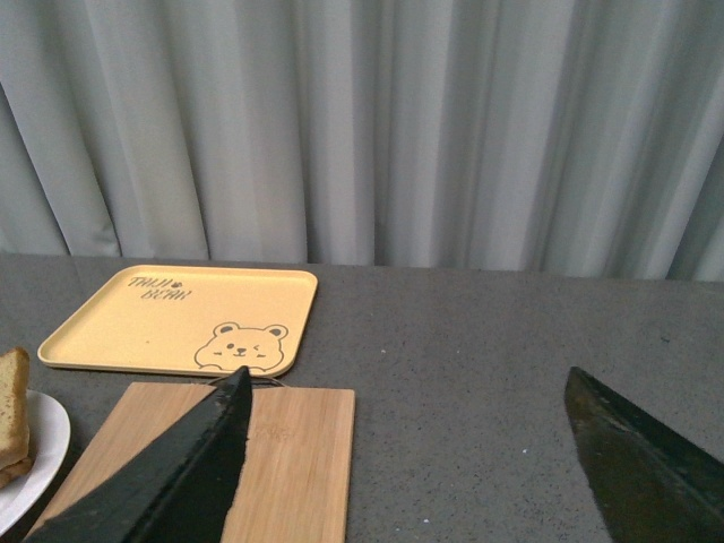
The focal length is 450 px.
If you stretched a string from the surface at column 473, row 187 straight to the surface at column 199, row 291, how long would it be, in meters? about 0.442 m
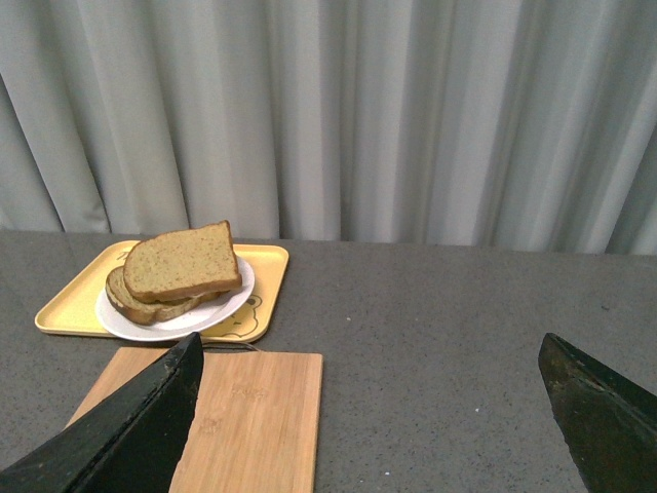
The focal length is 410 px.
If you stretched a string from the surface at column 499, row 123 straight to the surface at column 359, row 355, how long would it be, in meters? about 0.405 m
